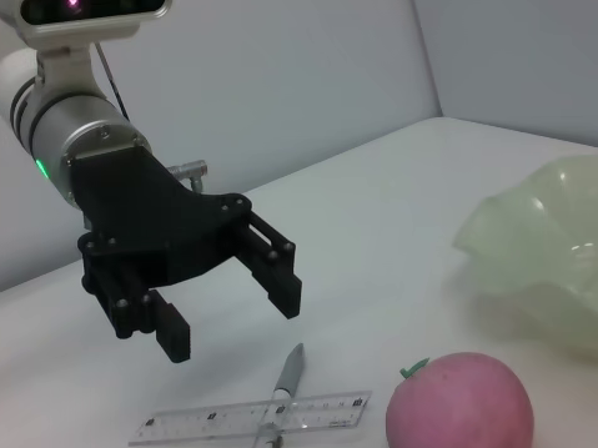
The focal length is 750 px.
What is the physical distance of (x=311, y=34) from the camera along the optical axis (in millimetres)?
866

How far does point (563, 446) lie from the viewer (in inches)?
14.26

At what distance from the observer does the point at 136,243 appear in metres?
0.361

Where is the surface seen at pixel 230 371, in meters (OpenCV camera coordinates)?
(-0.046, 0.100, 0.513)

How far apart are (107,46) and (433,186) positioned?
1.241 feet

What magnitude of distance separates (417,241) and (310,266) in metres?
0.091

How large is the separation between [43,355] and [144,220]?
0.303 meters

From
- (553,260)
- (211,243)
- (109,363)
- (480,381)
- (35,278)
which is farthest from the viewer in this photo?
(35,278)

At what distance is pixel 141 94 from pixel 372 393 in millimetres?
509

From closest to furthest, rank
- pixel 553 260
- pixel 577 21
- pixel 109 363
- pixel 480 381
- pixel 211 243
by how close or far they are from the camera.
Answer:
pixel 480 381 → pixel 211 243 → pixel 553 260 → pixel 109 363 → pixel 577 21

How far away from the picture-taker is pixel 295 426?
0.426 meters

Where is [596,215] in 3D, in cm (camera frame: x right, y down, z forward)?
(19.8, -0.6, 51.0)

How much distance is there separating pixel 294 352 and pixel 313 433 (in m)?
0.078

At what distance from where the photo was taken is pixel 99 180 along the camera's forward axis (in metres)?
0.397

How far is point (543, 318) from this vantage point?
40.8cm

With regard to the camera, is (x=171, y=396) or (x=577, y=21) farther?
(x=577, y=21)

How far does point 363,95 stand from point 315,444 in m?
0.569

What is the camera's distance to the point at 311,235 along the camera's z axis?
693 millimetres

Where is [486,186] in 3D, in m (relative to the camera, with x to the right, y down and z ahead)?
(0.167, -0.034, 0.680)

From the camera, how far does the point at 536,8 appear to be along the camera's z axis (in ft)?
2.297

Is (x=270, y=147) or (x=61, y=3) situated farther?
(x=270, y=147)

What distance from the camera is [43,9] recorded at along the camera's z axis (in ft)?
1.193

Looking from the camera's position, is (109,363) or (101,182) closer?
(101,182)
